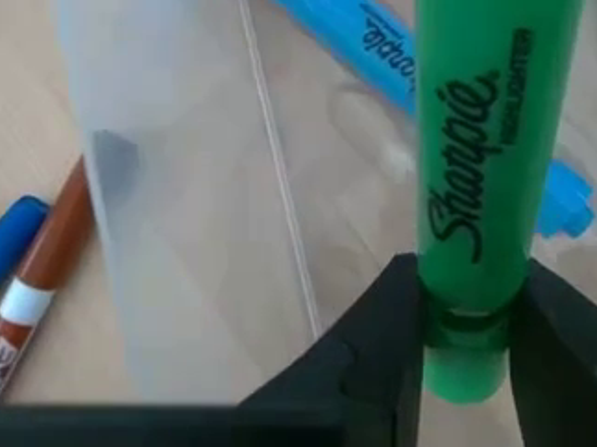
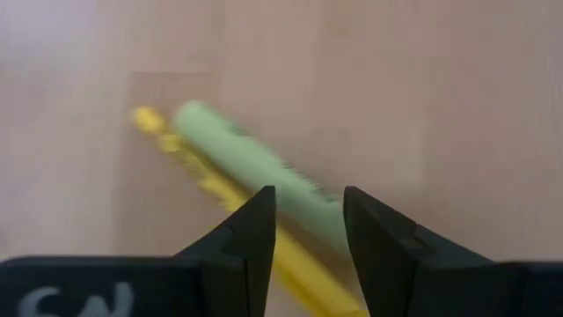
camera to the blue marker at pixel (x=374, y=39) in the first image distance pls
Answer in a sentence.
That's 145 mm.

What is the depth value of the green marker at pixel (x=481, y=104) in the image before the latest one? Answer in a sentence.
The green marker at pixel (x=481, y=104) in the image before the latest one sits about 66 mm away.

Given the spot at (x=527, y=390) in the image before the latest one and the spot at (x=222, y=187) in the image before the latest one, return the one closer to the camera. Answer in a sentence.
The spot at (x=527, y=390) in the image before the latest one sits closer.

